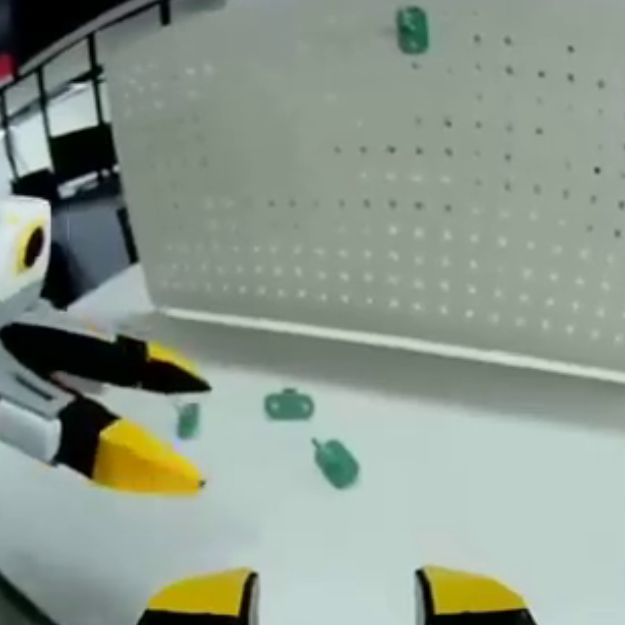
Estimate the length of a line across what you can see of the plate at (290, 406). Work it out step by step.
True span: about 4.4 cm
Edge pixels: (263, 404), (314, 404)
Span in pixels = 314 - 263 = 51 px
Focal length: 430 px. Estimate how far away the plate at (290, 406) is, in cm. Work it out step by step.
Distance from the camera = focal length * true span / span in pixels = 430 * 4.4 / 51 = 37.1 cm
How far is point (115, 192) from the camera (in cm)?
210.5
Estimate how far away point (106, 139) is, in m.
2.44
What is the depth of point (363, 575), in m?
0.24
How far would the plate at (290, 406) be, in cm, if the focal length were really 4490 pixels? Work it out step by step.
Distance from the camera = focal length * true span / span in pixels = 4490 * 4.4 / 51 = 387.4 cm
